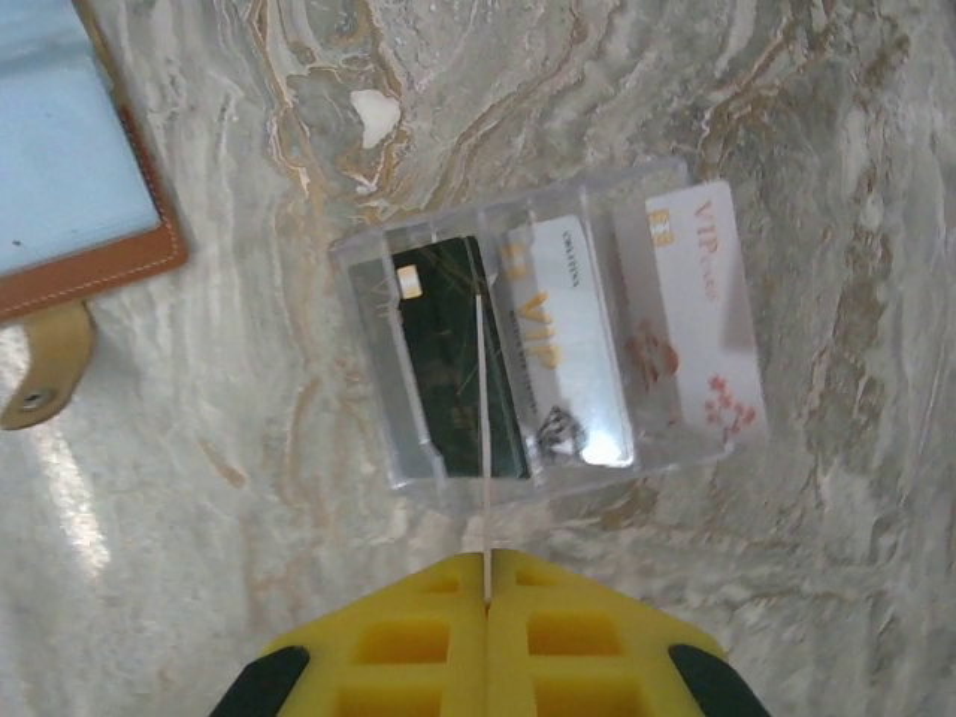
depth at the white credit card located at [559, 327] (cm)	20.0
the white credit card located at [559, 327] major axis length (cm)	8.6
